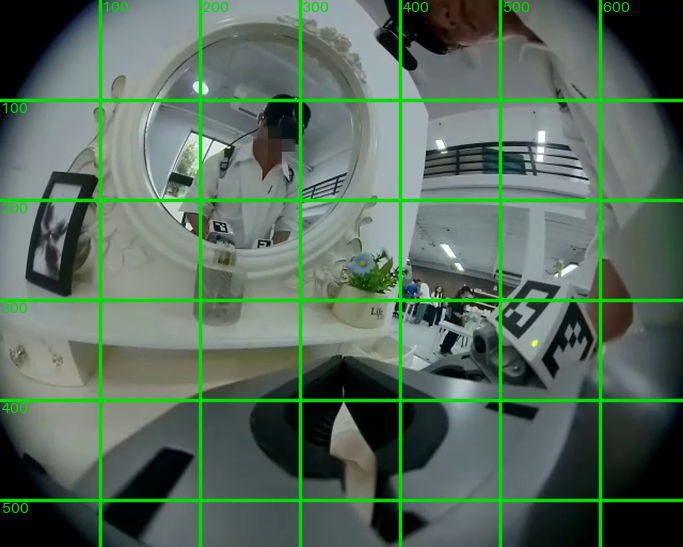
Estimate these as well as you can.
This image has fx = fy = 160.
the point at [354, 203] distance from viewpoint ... 0.365m.
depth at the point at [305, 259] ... 0.312m.
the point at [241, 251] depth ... 0.234m.
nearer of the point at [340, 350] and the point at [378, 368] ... The point at [378, 368].
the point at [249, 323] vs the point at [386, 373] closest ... The point at [386, 373].
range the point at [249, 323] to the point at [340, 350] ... 0.175m.
